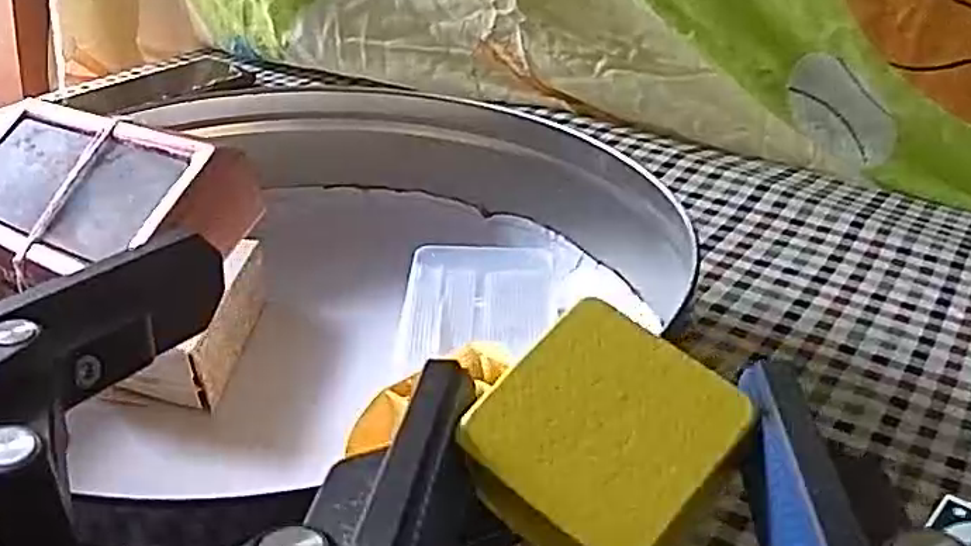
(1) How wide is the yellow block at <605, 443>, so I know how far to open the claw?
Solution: My estimate is 3.1 cm.
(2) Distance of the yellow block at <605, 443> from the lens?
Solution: Somewhere near 10.2 cm.
